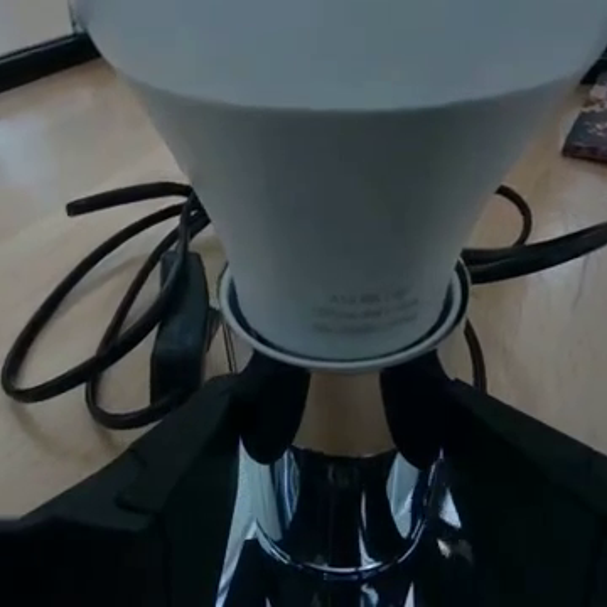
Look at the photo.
the white pear-shaped lightbulb from gripper fingertips - 7.0 cm
